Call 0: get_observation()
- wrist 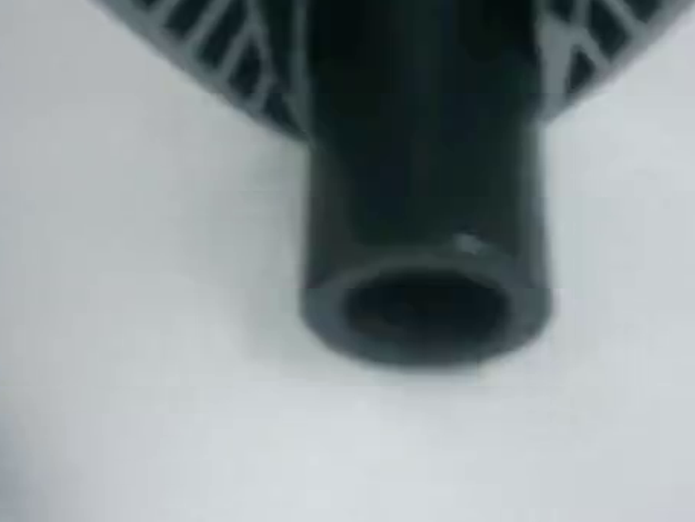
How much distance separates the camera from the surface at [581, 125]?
119 mm
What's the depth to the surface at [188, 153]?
119 mm
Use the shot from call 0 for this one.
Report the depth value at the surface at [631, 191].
120 mm
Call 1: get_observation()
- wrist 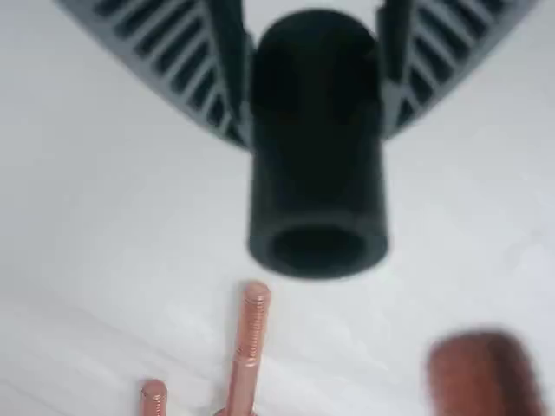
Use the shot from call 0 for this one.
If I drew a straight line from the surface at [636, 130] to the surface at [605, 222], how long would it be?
17 mm
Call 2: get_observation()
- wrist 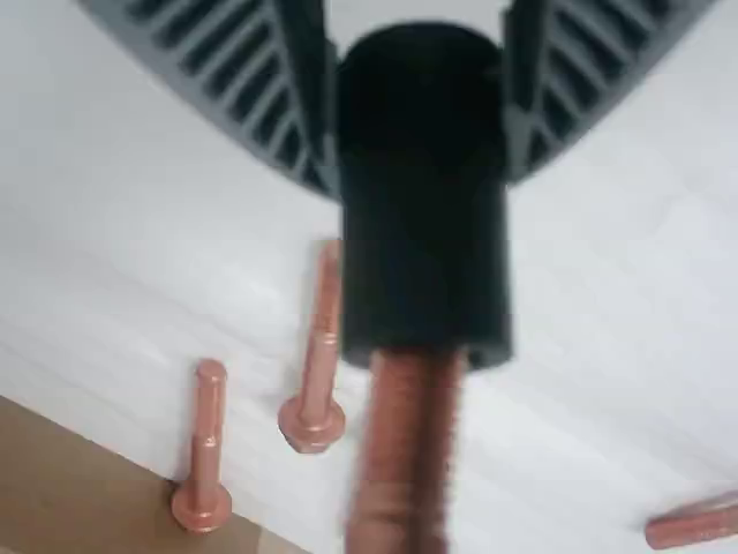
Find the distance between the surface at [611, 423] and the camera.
200 mm
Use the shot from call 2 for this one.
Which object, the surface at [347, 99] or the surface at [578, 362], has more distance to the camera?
the surface at [578, 362]
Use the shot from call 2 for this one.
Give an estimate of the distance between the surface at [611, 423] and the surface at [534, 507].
44 mm
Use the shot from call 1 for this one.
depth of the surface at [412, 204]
226 mm
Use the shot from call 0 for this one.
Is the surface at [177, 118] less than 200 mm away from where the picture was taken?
yes
